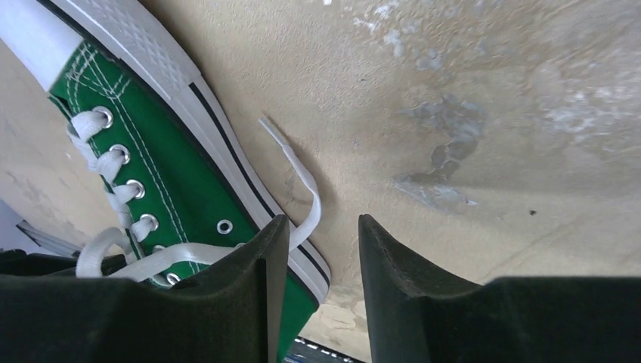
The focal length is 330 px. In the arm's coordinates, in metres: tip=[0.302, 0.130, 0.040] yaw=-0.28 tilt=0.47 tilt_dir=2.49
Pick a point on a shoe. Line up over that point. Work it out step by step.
Shoe: at (116, 73)
Spot straight below the gripper: (348, 180)
Offset right in the picture ≈ -0.095 m
Offset up in the picture ≈ 0.054 m
Picture right, in the arm's axes = (cos(yaw), sin(yaw)) = (cos(-0.28), sin(-0.28)) = (0.961, -0.276)
Picture up, in the arm's axes = (-sin(yaw), cos(yaw)) = (0.276, 0.961)
Move = offset right × picture right + offset up × picture up = -0.095 × (0.961, -0.276) + 0.054 × (0.276, 0.961) = (-0.076, 0.078) m
Target = tip + move = (0.302, 0.130) + (-0.076, 0.078) = (0.226, 0.208) m
Distance to move = √((-0.076)² + 0.078²) = 0.109 m
Already lined up (within 0.02 m)? 0.109 ≥ 0.02, so no
